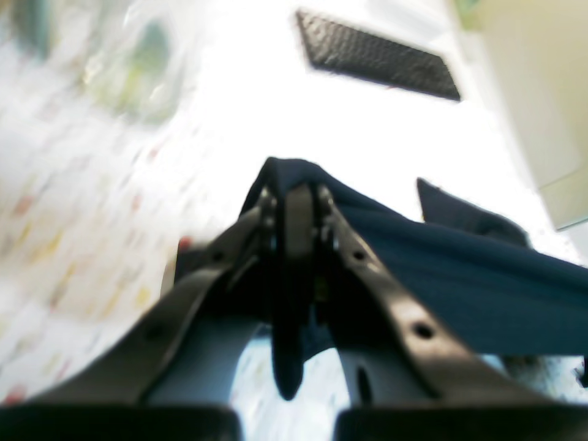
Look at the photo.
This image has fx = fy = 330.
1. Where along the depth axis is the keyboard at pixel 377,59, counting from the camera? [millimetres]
Estimated at 638 mm.
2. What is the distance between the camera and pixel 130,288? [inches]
I'd estimate 11.6 in.
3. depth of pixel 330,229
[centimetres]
That's 9.9 cm.
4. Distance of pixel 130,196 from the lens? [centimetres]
Approximately 32.9 cm.
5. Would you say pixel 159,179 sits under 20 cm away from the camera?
no
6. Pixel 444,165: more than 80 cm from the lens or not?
no
